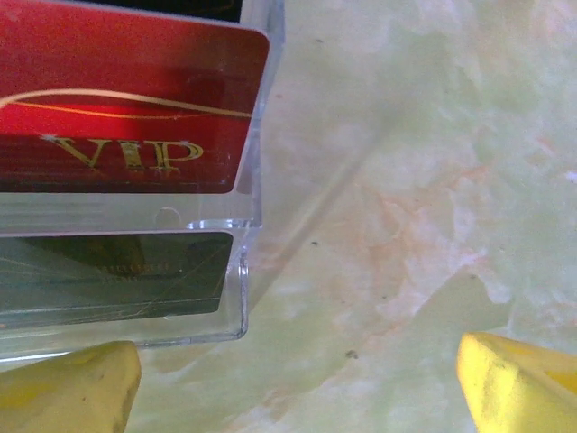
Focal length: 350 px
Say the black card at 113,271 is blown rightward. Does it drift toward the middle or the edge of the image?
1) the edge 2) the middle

2) the middle

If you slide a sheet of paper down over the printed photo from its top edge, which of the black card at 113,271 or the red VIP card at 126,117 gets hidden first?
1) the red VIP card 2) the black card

1) the red VIP card

